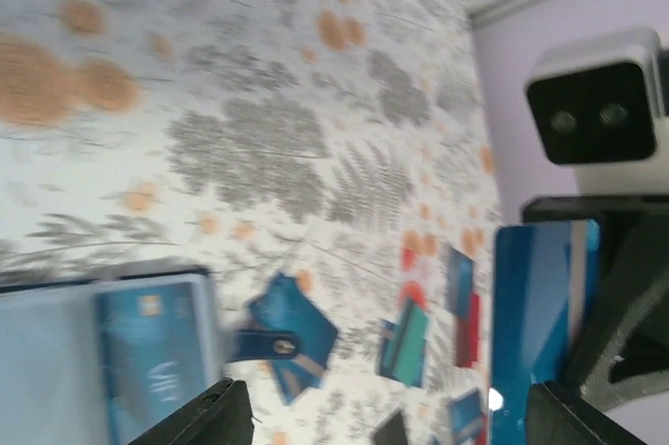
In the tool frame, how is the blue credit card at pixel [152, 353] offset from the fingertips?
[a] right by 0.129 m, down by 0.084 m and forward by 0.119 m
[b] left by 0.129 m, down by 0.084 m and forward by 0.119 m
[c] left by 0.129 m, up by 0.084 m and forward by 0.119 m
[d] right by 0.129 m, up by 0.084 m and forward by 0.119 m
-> [b] left by 0.129 m, down by 0.084 m and forward by 0.119 m
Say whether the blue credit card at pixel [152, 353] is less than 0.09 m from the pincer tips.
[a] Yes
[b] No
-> [b] No
